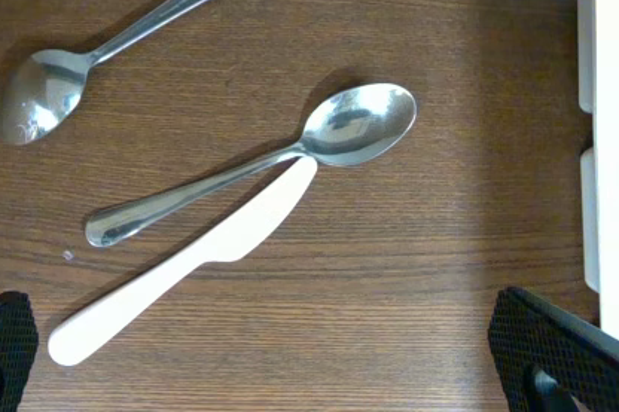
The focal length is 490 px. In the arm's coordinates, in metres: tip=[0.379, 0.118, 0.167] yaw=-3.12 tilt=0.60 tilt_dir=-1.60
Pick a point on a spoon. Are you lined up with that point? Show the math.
Spoon: at (359, 122)
Going straight down, the gripper lands at: (254, 249)
Gap right in the image ≈ 0.060 m
Gap up in the image ≈ 0.072 m
Image right, in the arm's axes = (cos(yaw), sin(yaw)) = (cos(-3.12), sin(-3.12)) = (-1.000, -0.022)
Image up, in the arm's axes = (-sin(yaw), cos(yaw)) = (0.022, -1.000)
Move = gap right · image right + gap up · image up = 0.060 · (-1.000, -0.022) + 0.072 · (0.022, -1.000) = (-0.058, -0.073) m
Goal = tip + move = (0.379, 0.118) + (-0.058, -0.073) = (0.321, 0.045) m
Length of the move = √((-0.058)² + (-0.073)²) = 0.093 m
Lined up (within 0.02 m)? 0.093 ≥ 0.02, so no
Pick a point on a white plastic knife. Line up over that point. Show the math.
White plastic knife: at (91, 327)
Going straight down, the gripper lands at: (254, 249)
Gap right in the image ≈ -0.089 m
Gap up in the image ≈ -0.043 m
Image right, in the arm's axes = (cos(yaw), sin(yaw)) = (cos(-3.12), sin(-3.12)) = (-1.000, -0.022)
Image up, in the arm's axes = (-sin(yaw), cos(yaw)) = (0.022, -1.000)
Move = gap right · image right + gap up · image up = -0.089 · (-1.000, -0.022) + (-0.043) · (0.022, -1.000) = (0.088, 0.045) m
Goal = tip + move = (0.379, 0.118) + (0.088, 0.045) = (0.467, 0.163) m
Length of the move = √(0.088² + 0.045²) = 0.099 m
Lined up before moving (within 0.02 m)? 0.099 ≥ 0.02, so no
